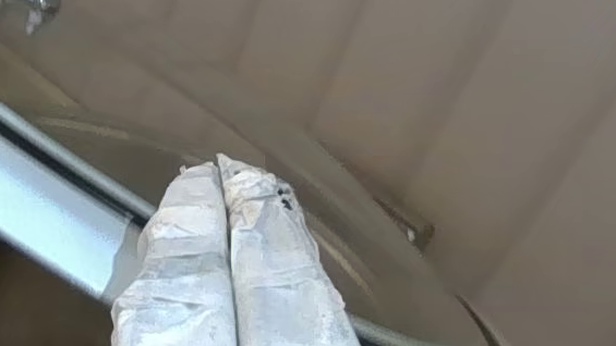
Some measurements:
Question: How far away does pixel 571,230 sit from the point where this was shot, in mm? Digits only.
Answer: 420

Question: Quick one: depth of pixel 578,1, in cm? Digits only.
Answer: 39.2

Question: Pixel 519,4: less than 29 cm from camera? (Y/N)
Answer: N

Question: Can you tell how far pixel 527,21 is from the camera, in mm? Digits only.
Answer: 410

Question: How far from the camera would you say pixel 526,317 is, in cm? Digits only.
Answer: 44.2

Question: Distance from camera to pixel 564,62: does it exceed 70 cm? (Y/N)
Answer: N

